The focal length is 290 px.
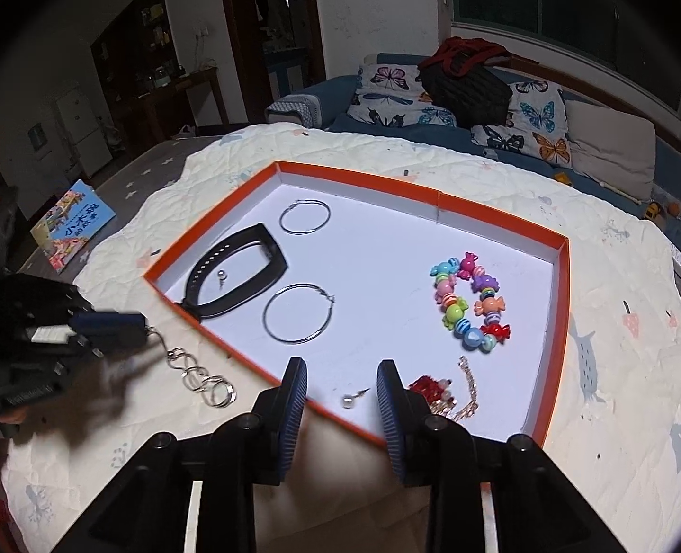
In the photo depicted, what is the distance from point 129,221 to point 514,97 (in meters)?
1.41

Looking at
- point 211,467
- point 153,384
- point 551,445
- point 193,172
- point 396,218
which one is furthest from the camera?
point 193,172

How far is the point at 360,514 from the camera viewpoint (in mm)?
96

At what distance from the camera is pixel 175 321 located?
182mm

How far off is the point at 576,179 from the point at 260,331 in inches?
47.32

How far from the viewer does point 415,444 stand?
0.07 m

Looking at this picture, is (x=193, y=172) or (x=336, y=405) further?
(x=193, y=172)

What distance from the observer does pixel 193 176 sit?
1.068 ft

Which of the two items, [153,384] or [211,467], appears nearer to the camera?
[211,467]

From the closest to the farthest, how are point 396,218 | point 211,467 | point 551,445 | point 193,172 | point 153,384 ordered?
point 211,467
point 551,445
point 153,384
point 396,218
point 193,172

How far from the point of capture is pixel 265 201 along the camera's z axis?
26.1cm

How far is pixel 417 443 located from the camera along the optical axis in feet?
0.23

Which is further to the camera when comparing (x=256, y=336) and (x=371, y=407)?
(x=256, y=336)

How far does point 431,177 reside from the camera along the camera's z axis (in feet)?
0.85

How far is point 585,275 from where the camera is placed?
0.555 ft

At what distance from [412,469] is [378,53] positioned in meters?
1.80

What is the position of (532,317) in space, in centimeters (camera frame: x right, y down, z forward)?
(11.6, 2.4, 14.8)

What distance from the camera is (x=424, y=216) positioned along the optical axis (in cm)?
21.6

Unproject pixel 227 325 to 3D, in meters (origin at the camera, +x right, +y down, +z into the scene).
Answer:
(-0.071, 0.031, 0.173)

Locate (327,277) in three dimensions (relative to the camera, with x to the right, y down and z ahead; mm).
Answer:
(-9, 0, 190)

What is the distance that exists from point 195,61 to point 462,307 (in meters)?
2.68

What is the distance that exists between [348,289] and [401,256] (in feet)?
0.14

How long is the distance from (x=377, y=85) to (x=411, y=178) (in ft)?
4.12
